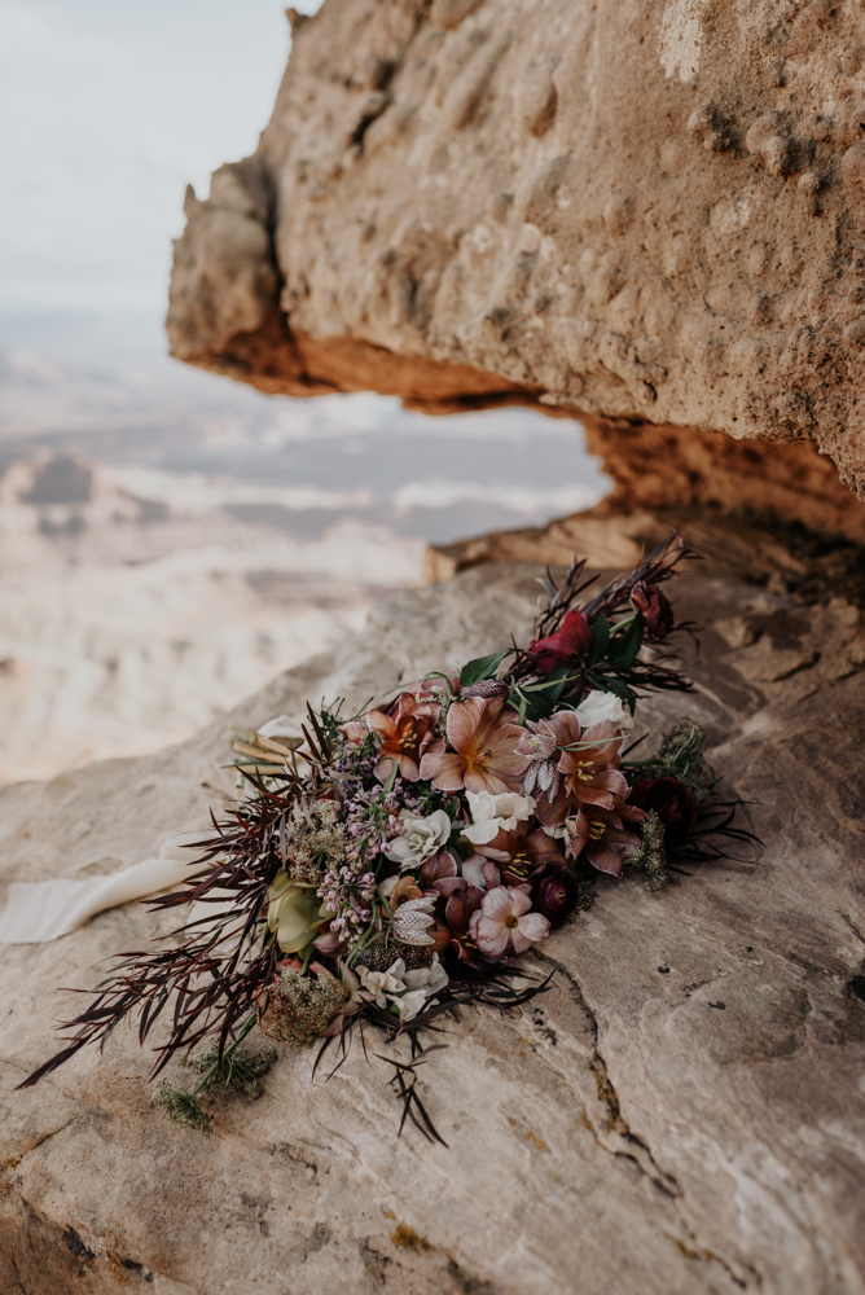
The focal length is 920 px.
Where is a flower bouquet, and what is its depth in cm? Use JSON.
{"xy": [424, 843], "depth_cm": 61.6}
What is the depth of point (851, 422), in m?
0.674
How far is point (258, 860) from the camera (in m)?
0.669
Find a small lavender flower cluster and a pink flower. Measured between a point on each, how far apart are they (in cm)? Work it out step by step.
Small lavender flower cluster: at (361, 848), depth ≈ 61.6 cm
Pink flower: at (477, 749), depth ≈ 63.1 cm
Offset across the image ≈ 10.2 cm
Depth offset = 63.1 − 61.6 = 1.5 cm
Straight-line distance = √(offset across the image² + depth offset²) = √(10.2² + 1.5²) = 10.3 cm
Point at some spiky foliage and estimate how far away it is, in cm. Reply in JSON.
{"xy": [215, 940], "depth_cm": 61.8}
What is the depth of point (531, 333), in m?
0.897
